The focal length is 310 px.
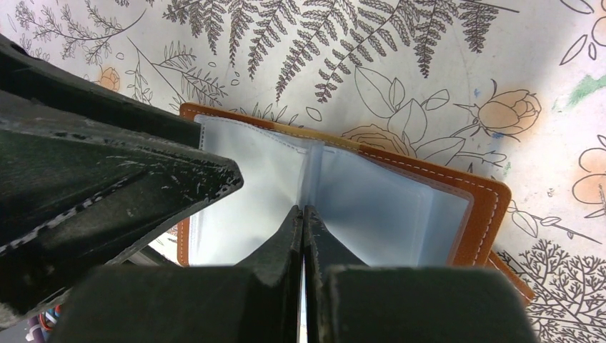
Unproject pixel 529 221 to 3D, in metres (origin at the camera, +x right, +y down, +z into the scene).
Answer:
(0.085, 0.018, 0.117)

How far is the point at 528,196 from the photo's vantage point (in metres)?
0.115

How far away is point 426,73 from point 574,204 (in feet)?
0.234

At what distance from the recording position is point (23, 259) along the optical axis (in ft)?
0.316

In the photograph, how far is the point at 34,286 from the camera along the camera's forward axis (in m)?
0.097

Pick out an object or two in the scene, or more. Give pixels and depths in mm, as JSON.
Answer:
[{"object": "holder", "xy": [401, 207], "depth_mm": 125}]

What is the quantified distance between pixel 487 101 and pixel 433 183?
3.6 centimetres

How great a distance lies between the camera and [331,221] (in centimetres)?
14.2

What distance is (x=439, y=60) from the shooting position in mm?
118

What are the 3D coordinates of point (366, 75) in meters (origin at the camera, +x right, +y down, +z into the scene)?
(0.026, -0.042, 0.130)

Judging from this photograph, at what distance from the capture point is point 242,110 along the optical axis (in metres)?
0.159

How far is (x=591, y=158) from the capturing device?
0.105 m

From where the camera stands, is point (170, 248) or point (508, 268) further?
point (170, 248)

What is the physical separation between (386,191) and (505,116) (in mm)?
51

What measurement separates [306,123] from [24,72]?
4.15 inches

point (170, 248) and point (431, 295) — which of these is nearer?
point (431, 295)

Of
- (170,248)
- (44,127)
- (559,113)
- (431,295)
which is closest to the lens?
(431,295)

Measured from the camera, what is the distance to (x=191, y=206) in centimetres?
11.8
